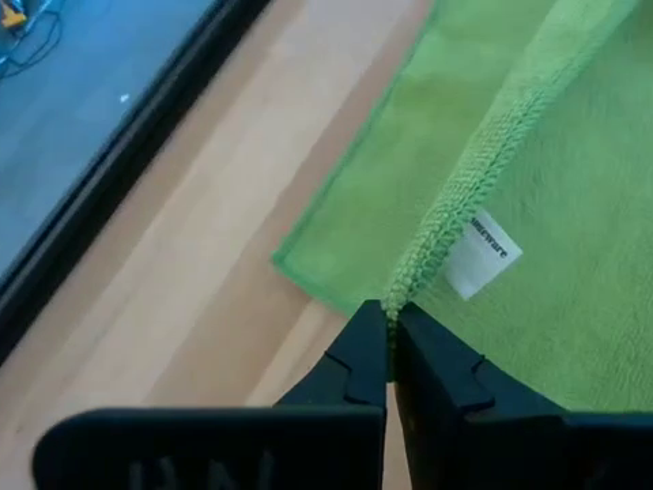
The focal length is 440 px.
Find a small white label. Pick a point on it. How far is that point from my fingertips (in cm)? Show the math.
Where the fingertips would meet: pixel (394, 326), depth ≈ 11.0 cm
Small white label: pixel (482, 255), depth ≈ 17.3 cm
Ahead = object depth − fingertip depth = 17.3 − 11.0 = 6.3 cm
Right of the fingertips ≈ 4.0 cm
Down from the fingertips ≈ -1.7 cm
Total distance = √(ahead² + right² + down²) = √(6.3² + 4.0² + (-1.7)²) = 7.7 cm
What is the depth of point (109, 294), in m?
0.239
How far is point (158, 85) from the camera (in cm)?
26.7
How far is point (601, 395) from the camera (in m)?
0.145
